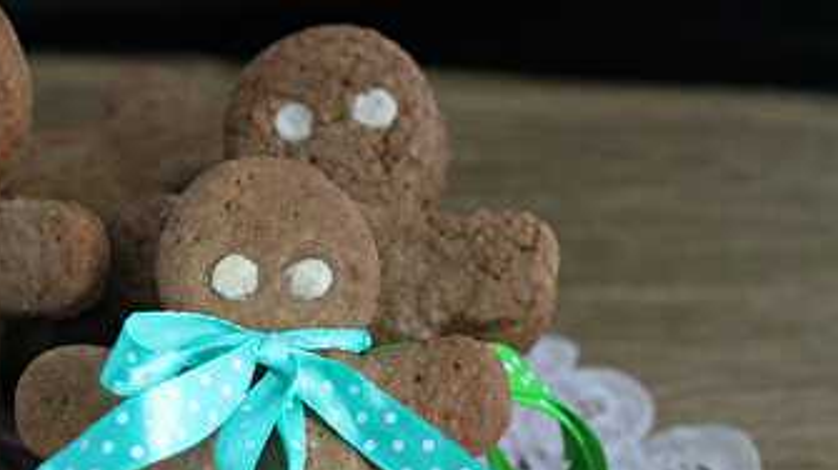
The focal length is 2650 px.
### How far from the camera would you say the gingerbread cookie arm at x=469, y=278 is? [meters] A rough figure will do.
Maybe 0.46 m.

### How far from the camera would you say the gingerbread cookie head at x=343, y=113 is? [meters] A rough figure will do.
Maybe 0.46 m.

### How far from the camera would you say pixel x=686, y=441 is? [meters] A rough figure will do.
Maybe 0.54 m.

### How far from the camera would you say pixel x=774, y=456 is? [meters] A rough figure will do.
Maybe 0.53 m.

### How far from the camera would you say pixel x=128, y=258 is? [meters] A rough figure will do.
Maybe 0.48 m.

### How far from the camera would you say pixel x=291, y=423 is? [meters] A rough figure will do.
Maybe 0.43 m.

